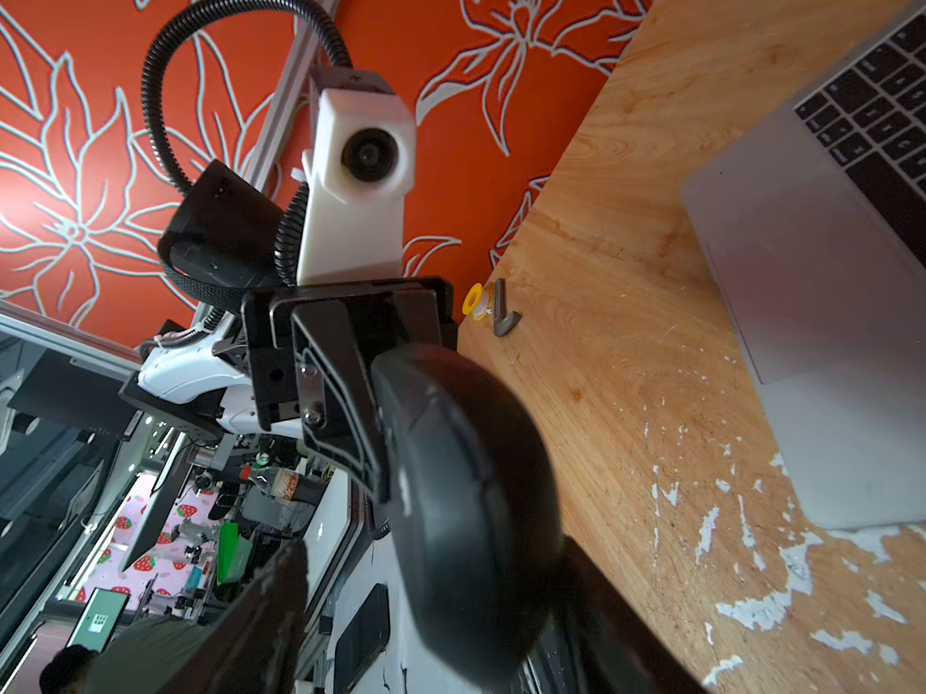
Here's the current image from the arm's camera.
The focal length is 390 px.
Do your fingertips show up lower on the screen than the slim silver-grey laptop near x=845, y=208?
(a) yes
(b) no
(a)
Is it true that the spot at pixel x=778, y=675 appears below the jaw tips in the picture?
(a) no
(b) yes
(b)
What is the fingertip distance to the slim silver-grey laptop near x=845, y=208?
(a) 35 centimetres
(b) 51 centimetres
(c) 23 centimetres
(a)
